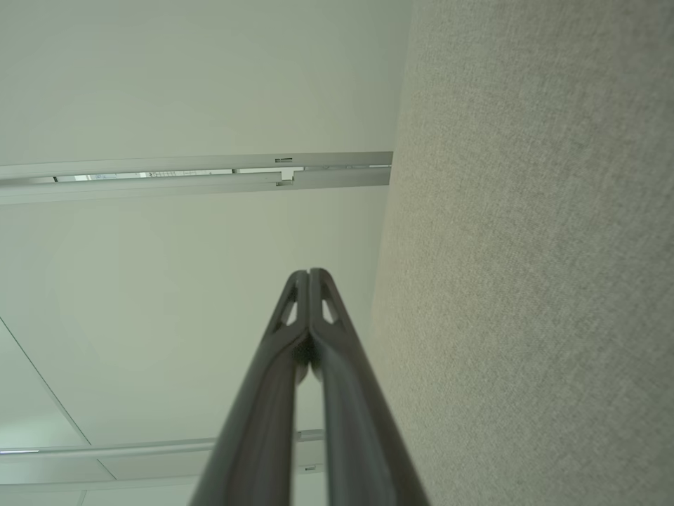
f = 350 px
Prompt: Is the table at (573, 246) at a shallower depth than the spot at pixel (501, 170)?
Response: yep

Prompt: Which of these two is further from the camera: the spot at pixel (1, 55), the spot at pixel (564, 93)?
Response: Of the spot at pixel (1, 55) and the spot at pixel (564, 93), the one sitting further away is the spot at pixel (1, 55).

Prompt: the depth at the spot at pixel (549, 144)?
Response: From where the picture was taken, the spot at pixel (549, 144) is about 16.8 cm away.

Prompt: For this image, determine the depth of the spot at pixel (215, 306).
Response: The scene depth at the spot at pixel (215, 306) is 85.8 cm.

Prompt: Depth to the spot at pixel (420, 382), please.
Response: The spot at pixel (420, 382) is at a depth of 32.4 cm.

Prompt: Next, the distance between the table at (573, 246) and the spot at pixel (564, 93).
Response: As the crow flies, the table at (573, 246) to the spot at pixel (564, 93) is 6.6 cm.

